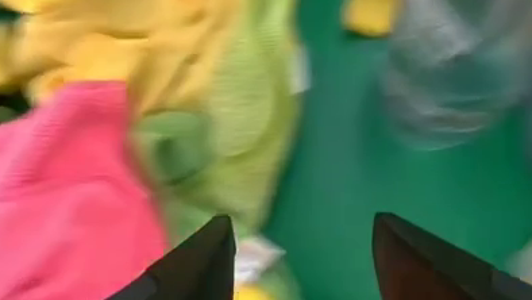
Input: After mirroring the image top-to-bottom, is the pink microfiber towel at pixel (7, 246) on the left or right side?
Output: left
Input: Pulling the pink microfiber towel at pixel (7, 246) toward the side edge of the photo it's farthest from: left or right?
Output: right
